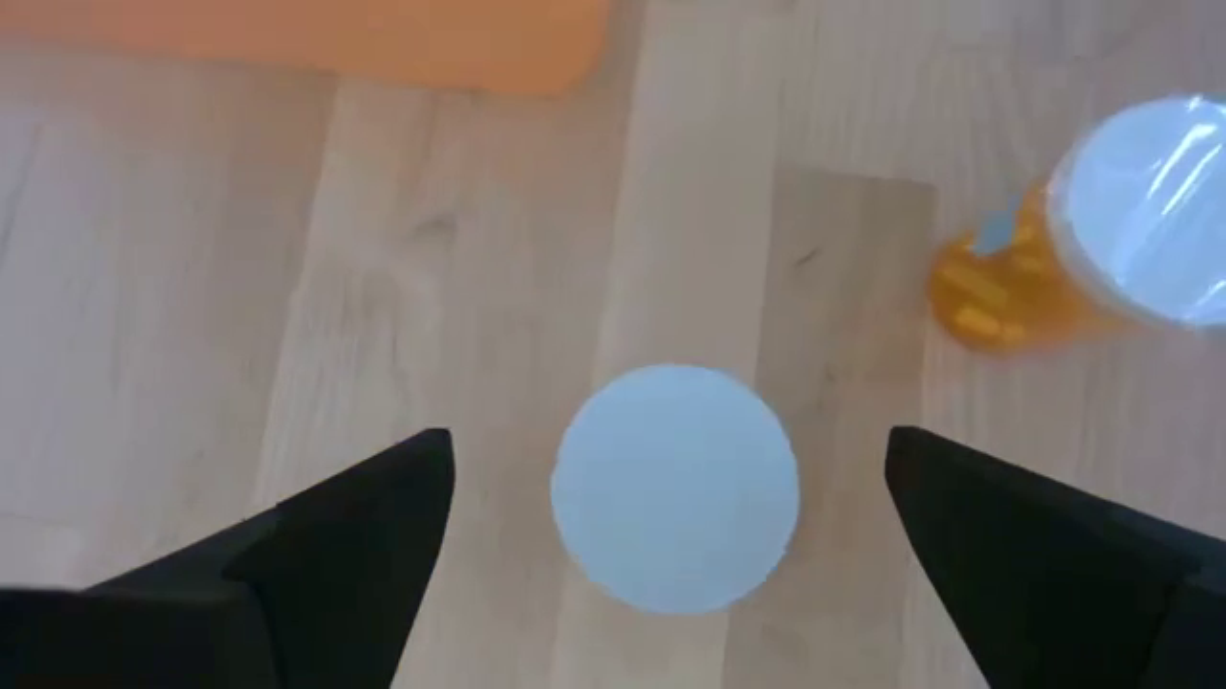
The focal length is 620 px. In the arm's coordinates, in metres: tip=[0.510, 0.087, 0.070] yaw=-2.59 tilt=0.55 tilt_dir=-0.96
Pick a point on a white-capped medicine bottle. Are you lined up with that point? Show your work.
White-capped medicine bottle: at (675, 487)
Going straight down, the gripper lands at: (675, 458)
Gap right in the image ~ 0.000 m
Gap up in the image ~ -0.005 m
Image right, in the arm's axes = (cos(yaw), sin(yaw)) = (cos(-2.59), sin(-2.59)) = (-0.852, -0.524)
Image up, in the arm's axes = (-sin(yaw), cos(yaw)) = (0.524, -0.852)
Move = gap right * image right + gap up * image up = 0.000 * (-0.852, -0.524) + (-0.005) * (0.524, -0.852) = (-0.003, 0.004) m
Goal = tip + move = (0.510, 0.087) + (-0.003, 0.004) = (0.507, 0.091) m
Length of the move = sqrt((-0.003)**2 + 0.004**2) = 0.005 m
Lined up (within 0.02 m)? 0.005 < 0.02, so yes
